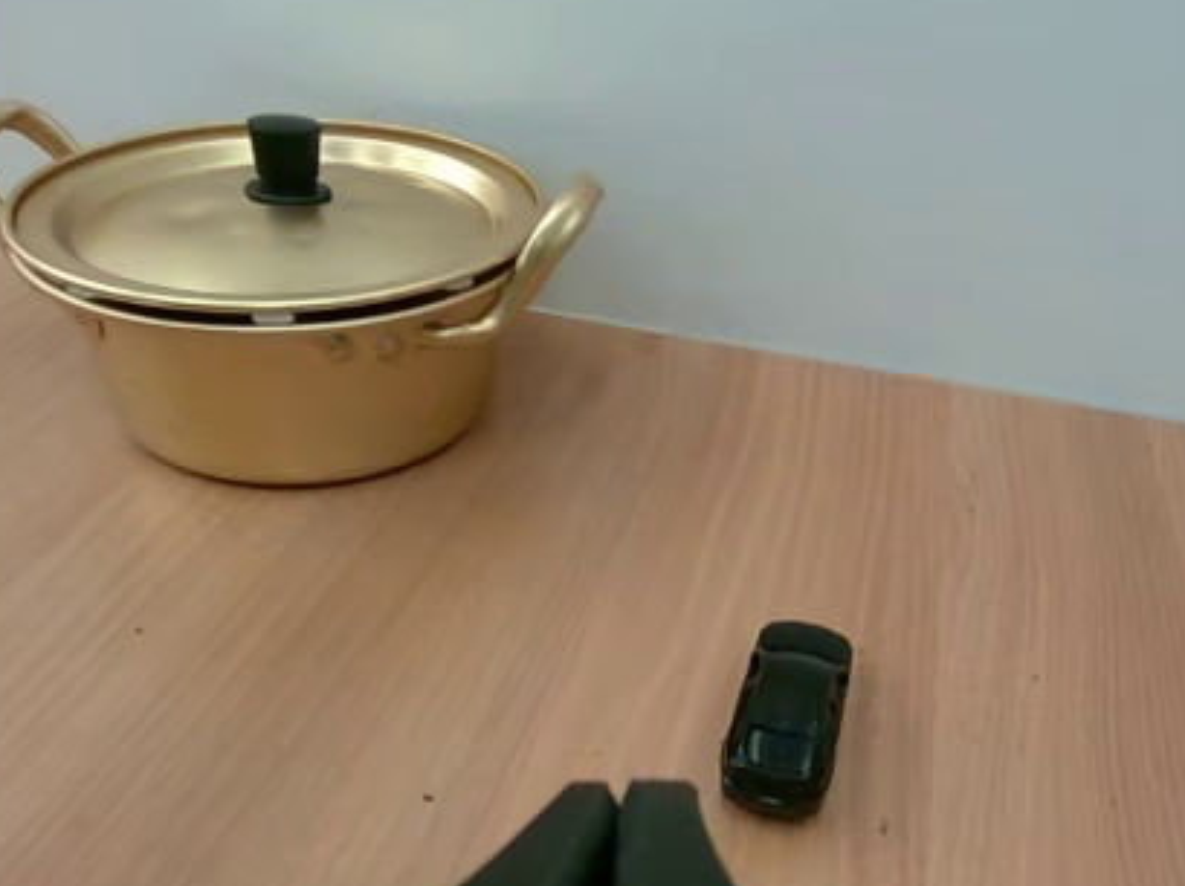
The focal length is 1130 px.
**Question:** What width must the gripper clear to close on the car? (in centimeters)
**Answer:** roughly 2.7 cm

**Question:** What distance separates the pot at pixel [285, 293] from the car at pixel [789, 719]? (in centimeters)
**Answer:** It comes to 18.9 cm.

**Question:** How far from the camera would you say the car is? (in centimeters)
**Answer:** Around 28.1 cm.

